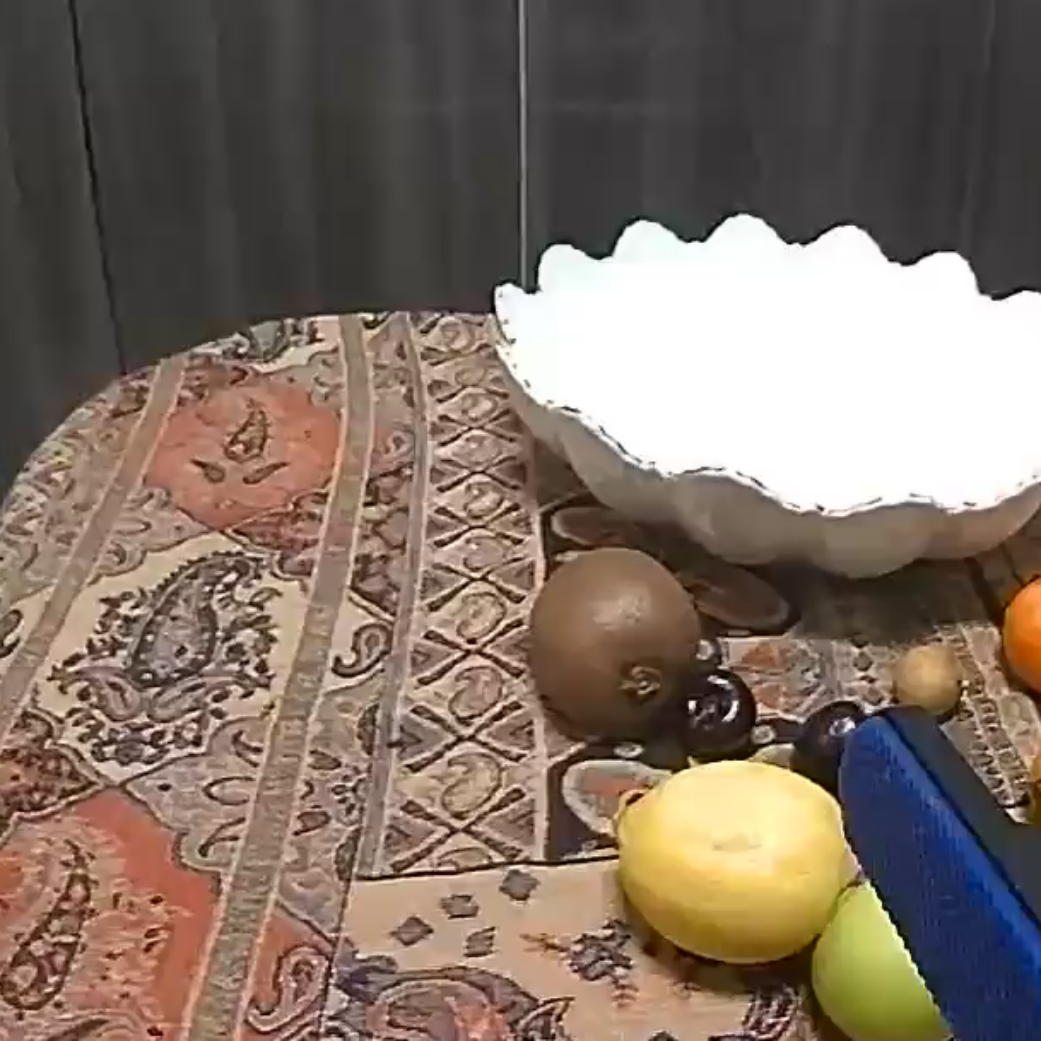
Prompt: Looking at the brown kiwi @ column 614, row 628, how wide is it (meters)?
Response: 0.057

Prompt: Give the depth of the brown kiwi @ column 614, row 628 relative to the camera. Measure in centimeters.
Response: 31.9

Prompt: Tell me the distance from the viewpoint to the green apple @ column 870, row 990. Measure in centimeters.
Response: 20.5

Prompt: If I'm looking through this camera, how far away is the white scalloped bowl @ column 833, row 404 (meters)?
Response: 0.506

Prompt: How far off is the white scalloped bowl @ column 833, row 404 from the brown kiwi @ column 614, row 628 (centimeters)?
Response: 25.1

